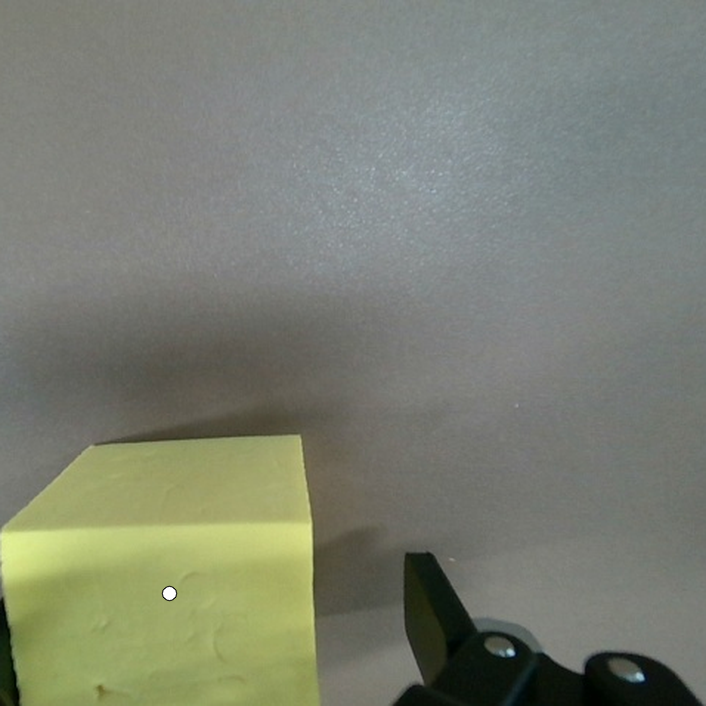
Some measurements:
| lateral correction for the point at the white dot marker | 1 cm left. |
